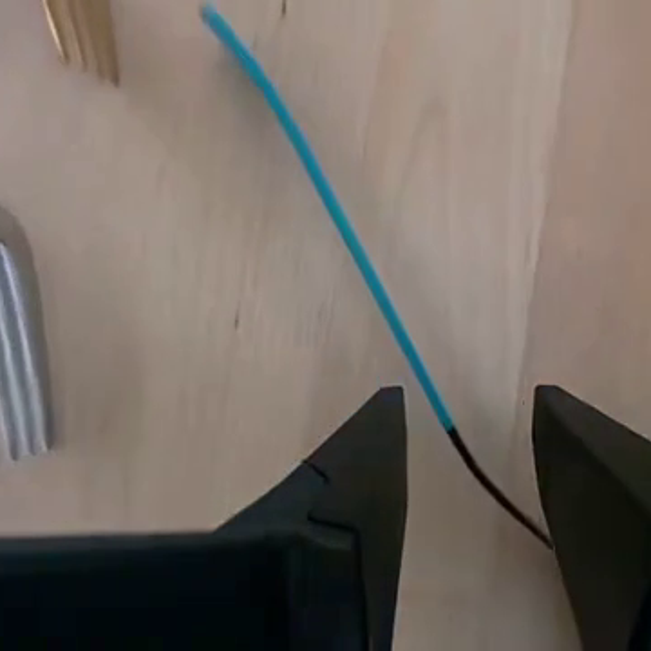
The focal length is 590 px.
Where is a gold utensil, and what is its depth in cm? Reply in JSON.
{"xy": [76, 51], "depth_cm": 14.3}
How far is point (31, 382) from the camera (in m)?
0.131
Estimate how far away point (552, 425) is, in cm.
9.1
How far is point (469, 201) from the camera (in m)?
0.147
